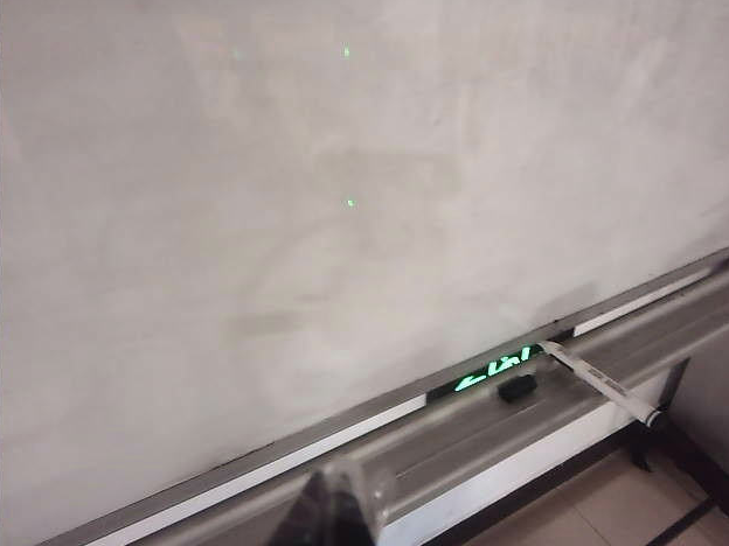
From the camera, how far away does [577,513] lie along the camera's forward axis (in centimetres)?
137.5

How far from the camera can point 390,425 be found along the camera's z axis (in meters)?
0.44

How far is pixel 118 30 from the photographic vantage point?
21.2 centimetres

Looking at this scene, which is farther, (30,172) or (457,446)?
(457,446)

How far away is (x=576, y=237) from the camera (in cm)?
44.4

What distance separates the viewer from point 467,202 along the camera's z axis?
357 mm

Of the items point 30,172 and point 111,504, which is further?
point 111,504

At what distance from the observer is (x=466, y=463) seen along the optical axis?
414mm

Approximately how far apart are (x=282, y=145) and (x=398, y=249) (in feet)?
0.37

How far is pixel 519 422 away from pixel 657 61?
11.72 inches

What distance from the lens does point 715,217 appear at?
552 mm

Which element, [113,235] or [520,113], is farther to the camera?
[520,113]

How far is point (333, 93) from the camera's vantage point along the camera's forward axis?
26.9 centimetres

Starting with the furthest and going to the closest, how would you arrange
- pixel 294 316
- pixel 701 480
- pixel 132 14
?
1. pixel 701 480
2. pixel 294 316
3. pixel 132 14

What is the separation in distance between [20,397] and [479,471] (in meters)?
0.31

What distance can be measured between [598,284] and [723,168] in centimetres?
16.5

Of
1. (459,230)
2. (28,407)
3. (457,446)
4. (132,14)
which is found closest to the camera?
(132,14)

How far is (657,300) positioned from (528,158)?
1.042ft

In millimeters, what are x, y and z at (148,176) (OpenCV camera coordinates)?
(-98, -44, 246)

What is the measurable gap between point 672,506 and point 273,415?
1.42 meters

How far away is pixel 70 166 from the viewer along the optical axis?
9.02 inches

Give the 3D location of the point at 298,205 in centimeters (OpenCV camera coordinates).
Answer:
(-3.6, -3.7, 29.3)

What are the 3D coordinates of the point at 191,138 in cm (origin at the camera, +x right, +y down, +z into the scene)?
(-7.9, -6.2, 24.7)
